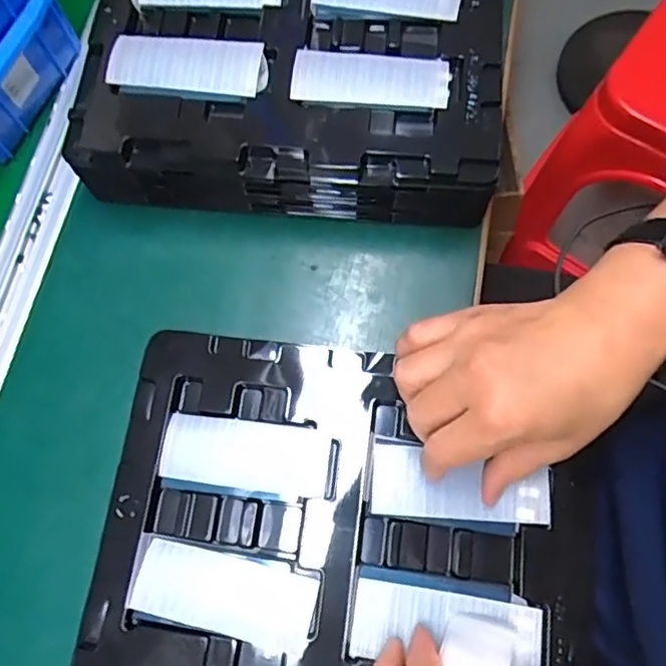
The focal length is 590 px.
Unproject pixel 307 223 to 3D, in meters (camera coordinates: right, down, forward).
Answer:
(-0.018, -0.077, 0.412)

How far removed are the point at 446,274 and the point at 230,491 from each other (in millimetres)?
200

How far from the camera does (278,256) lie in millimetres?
408

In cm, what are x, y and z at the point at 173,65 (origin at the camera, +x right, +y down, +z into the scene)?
(-10.5, -17.5, 38.5)

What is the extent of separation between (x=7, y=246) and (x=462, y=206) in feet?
1.054

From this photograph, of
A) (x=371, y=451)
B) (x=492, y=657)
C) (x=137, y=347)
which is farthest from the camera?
(x=137, y=347)

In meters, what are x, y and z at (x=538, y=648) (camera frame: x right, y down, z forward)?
(0.108, 0.166, 0.309)

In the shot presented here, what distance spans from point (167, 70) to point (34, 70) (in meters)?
0.123

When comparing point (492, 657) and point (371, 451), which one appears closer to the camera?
point (492, 657)

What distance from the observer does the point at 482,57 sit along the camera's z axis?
0.382 meters

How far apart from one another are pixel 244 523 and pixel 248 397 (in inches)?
2.91

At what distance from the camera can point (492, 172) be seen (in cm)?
36.1

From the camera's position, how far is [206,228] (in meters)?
0.418

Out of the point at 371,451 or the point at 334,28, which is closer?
the point at 371,451

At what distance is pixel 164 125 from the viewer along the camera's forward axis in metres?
0.371

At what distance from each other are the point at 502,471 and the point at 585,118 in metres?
0.662

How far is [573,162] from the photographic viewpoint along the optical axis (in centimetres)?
86.4

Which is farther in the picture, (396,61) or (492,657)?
(396,61)

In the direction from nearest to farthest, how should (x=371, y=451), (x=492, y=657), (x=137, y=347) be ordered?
(x=492, y=657) → (x=371, y=451) → (x=137, y=347)

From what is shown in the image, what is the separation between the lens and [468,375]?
283 mm

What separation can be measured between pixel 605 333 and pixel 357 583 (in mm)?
188

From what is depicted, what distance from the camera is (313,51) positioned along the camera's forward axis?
1.271 feet

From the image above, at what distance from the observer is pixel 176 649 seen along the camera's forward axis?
0.319m
